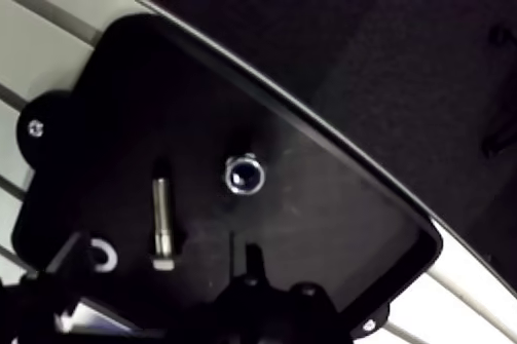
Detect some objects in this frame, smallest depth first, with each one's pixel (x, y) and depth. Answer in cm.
- black plastic tray: [149, 90]; 17.0 cm
- metal bolt: [35, 127]; 17.2 cm
- metal bolt: [163, 234]; 19.2 cm

